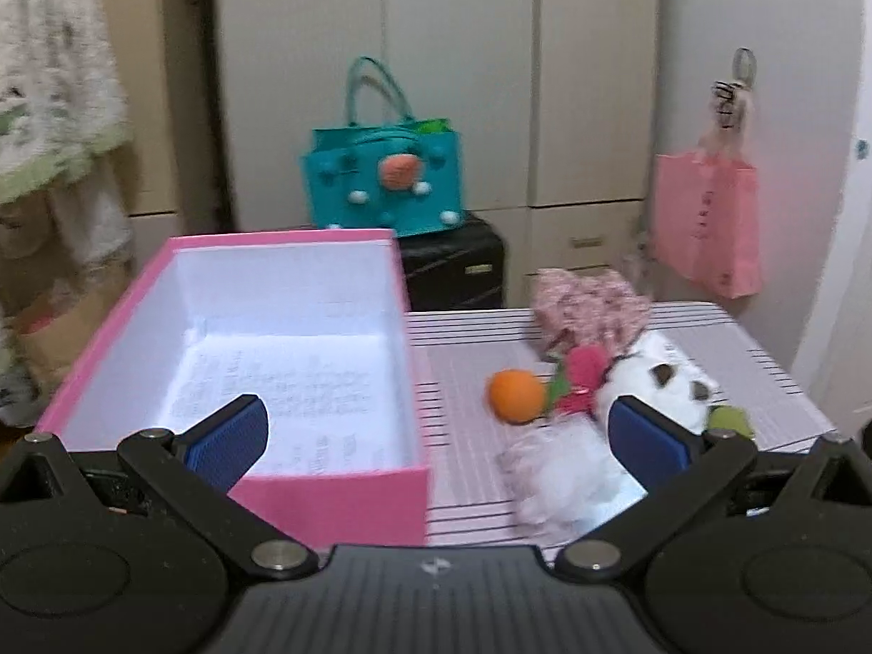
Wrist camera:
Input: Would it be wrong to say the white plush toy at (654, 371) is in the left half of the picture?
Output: yes
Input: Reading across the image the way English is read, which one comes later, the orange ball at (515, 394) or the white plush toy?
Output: the white plush toy
